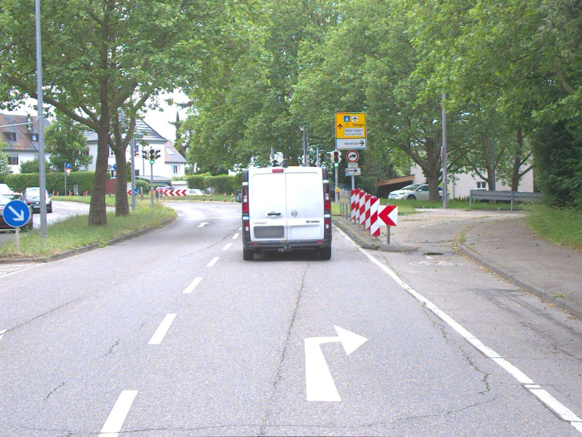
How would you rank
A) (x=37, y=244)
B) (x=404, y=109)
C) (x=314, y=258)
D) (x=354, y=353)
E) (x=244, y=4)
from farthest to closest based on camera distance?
(x=404, y=109) → (x=244, y=4) → (x=37, y=244) → (x=314, y=258) → (x=354, y=353)

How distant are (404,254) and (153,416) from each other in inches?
754

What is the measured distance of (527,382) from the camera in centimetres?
995

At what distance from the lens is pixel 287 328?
13.7m

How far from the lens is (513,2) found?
28.8 meters

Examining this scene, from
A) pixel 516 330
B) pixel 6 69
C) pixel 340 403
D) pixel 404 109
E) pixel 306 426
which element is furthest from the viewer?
pixel 404 109

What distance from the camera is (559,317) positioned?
1510cm

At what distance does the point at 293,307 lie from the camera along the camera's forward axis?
52.3 feet

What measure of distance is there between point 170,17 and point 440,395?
1132 inches

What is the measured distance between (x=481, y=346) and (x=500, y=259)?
12010 millimetres

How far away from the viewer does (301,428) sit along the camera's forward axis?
318 inches

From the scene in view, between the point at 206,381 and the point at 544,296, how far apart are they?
8.96 m

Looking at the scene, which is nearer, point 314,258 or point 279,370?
point 279,370

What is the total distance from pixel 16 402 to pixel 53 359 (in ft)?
7.14

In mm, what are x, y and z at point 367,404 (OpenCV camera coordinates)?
(546, 1316, 8925)

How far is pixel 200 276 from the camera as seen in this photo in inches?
845

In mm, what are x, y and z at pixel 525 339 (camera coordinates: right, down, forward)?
(2423, 1242, 12909)

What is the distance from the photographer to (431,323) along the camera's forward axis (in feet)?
46.2

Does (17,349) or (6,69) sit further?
(6,69)

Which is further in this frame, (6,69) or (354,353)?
(6,69)

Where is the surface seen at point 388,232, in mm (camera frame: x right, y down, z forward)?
(2569, 364, 32841)

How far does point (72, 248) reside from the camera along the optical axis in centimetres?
2941

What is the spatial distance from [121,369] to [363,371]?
6.90 feet
